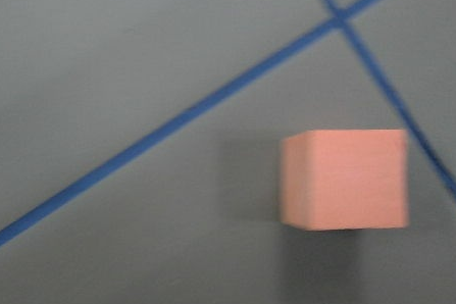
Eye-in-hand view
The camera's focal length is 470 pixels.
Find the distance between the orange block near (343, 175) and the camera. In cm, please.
27.9cm

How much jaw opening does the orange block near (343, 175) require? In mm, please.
75mm

